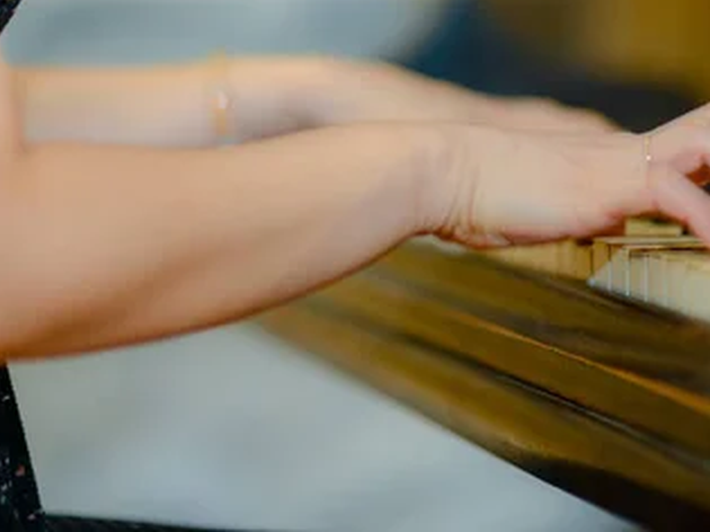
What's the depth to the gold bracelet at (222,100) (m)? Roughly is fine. 1.6 meters
